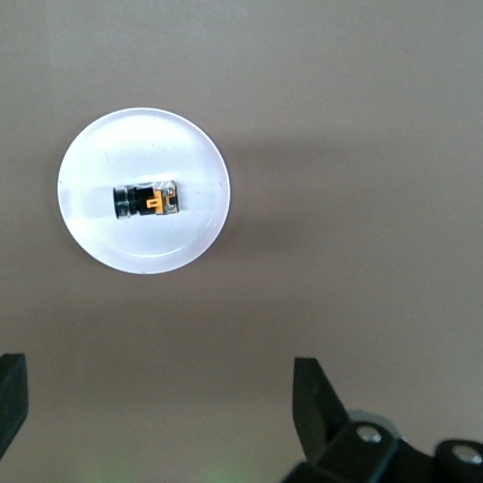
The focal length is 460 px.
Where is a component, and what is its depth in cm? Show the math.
Position in the image: (156, 198)
Edges: (114, 202), (176, 196)
Size in the image = sqrt((176 - 114)^2 + (202 - 196)^2) = 62 px
Actual size ≈ 6.6 cm
Depth = focal length * actual size / size in the image = 460 * 6.6 / 62 = 49.0 cm
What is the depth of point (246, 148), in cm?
49.9
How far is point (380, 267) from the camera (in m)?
0.540
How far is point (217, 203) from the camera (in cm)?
50.7
